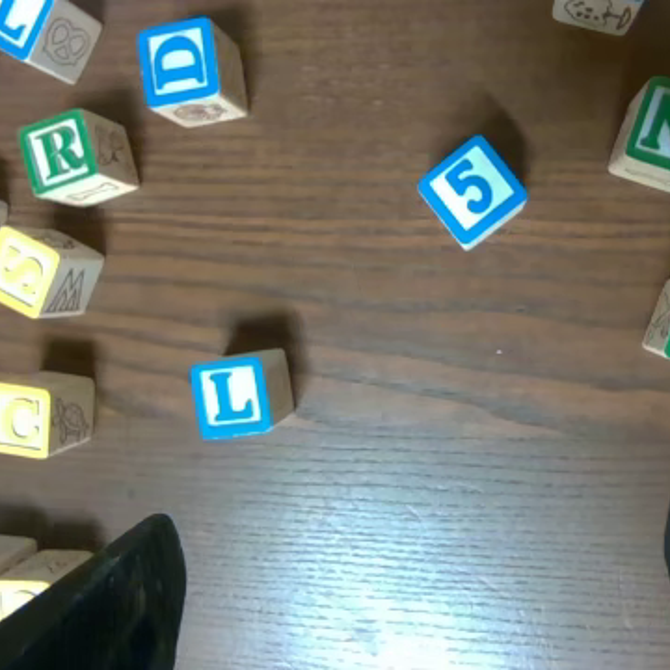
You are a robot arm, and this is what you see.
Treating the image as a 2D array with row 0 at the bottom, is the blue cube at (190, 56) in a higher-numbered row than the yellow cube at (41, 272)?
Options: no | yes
yes

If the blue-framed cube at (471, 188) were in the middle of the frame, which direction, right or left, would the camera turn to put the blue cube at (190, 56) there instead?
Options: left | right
left

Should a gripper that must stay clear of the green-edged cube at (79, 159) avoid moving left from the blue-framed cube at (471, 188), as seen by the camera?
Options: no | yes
yes

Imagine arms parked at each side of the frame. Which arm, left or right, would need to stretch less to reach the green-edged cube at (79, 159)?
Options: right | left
left

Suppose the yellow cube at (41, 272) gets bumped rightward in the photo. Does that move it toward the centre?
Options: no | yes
yes

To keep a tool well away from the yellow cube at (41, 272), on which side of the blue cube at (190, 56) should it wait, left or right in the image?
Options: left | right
right

